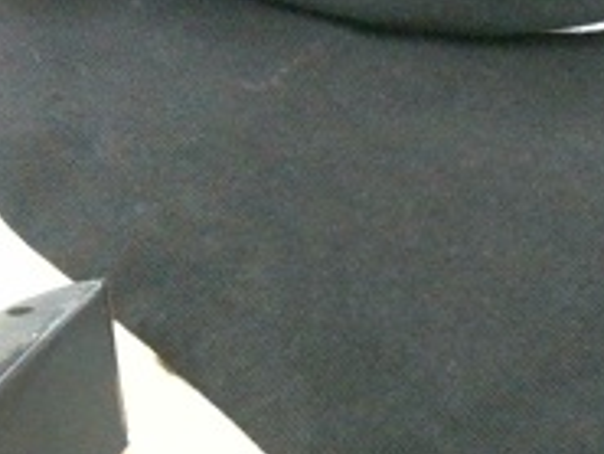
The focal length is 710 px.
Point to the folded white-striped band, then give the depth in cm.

The camera can't see the folded white-striped band from here.

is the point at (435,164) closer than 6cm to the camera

no

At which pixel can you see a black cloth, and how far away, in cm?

(497,266), 10cm

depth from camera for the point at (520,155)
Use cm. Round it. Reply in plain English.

That's 11cm.

